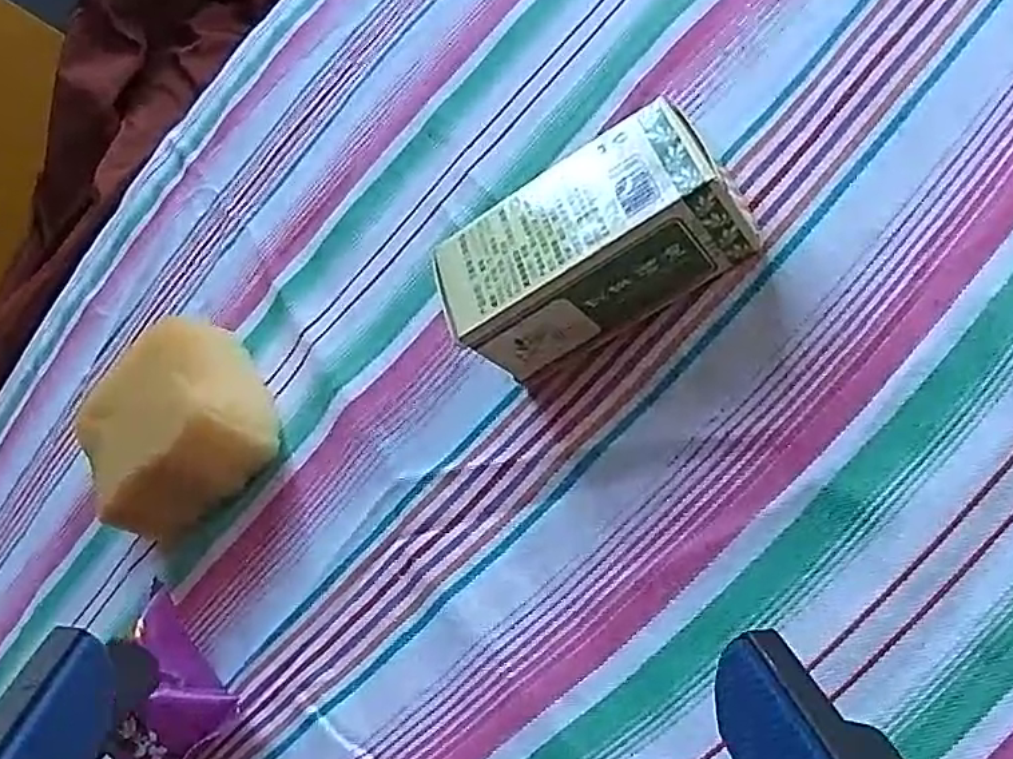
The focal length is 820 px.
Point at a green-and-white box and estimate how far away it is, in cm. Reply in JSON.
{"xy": [596, 259], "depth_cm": 16.9}
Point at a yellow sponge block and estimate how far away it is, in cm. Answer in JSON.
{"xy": [183, 437], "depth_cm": 24.1}
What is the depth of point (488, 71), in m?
0.253
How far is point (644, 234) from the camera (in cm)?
16.4
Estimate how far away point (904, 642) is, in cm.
12.9
